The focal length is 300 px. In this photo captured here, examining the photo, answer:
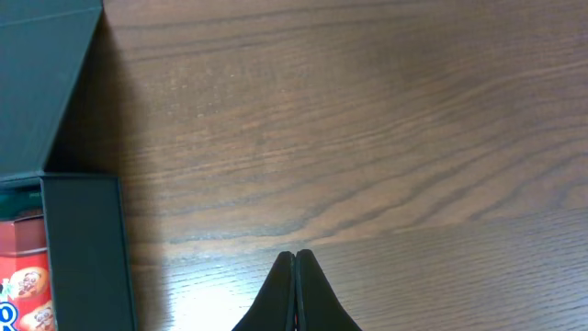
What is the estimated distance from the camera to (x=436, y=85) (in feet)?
0.87

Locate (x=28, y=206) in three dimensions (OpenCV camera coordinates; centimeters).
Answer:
(-20.8, 3.4, 23.4)

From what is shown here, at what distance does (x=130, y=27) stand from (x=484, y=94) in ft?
1.10

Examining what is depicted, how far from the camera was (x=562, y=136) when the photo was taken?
0.836 feet

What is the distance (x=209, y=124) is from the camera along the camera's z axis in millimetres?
277

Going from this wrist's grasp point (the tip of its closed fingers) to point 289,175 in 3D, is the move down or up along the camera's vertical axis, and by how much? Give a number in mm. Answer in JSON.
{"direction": "up", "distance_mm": 25}

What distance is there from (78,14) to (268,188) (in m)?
0.25

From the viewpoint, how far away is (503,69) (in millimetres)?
261

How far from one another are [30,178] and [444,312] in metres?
0.34

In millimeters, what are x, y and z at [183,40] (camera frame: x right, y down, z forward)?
(-102, -117, 282)

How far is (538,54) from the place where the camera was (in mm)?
259

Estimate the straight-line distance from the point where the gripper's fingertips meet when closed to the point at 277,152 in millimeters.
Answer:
183

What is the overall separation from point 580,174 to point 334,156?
209mm

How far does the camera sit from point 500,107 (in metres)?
0.26

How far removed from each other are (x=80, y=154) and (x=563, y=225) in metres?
0.44

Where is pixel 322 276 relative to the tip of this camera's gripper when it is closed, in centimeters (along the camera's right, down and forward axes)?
(0.8, -0.7, -2.0)

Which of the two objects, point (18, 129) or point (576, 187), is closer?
point (18, 129)

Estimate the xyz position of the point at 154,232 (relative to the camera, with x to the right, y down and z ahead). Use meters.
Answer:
(-0.127, 0.063, 0.276)

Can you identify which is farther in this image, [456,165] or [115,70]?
[115,70]

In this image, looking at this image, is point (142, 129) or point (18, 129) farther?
point (142, 129)

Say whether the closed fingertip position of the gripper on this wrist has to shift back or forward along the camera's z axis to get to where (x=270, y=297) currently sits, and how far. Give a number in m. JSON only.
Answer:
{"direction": "back", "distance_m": 0.031}

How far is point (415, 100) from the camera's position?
0.869 ft

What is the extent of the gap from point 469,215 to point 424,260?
5.5cm

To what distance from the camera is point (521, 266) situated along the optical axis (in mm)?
253

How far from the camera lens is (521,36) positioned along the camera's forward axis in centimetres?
26.1
